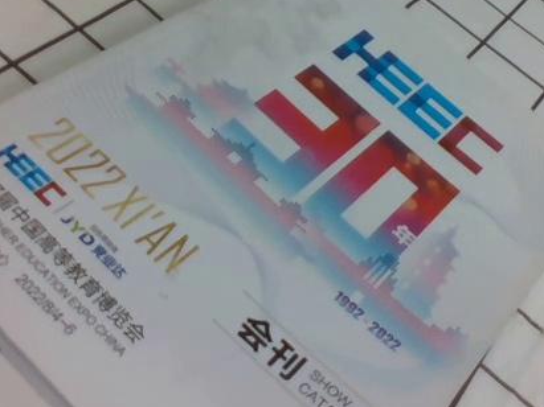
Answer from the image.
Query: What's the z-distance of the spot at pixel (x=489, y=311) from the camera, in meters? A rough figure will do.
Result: 0.36 m
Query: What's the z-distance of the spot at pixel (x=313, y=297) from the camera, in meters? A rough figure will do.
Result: 0.34 m
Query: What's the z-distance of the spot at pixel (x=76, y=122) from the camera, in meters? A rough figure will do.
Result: 0.34 m
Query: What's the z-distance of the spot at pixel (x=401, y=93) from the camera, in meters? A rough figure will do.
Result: 0.42 m
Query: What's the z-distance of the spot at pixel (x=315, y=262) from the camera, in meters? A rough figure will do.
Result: 0.35 m
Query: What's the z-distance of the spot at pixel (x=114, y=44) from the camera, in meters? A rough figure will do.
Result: 0.38 m
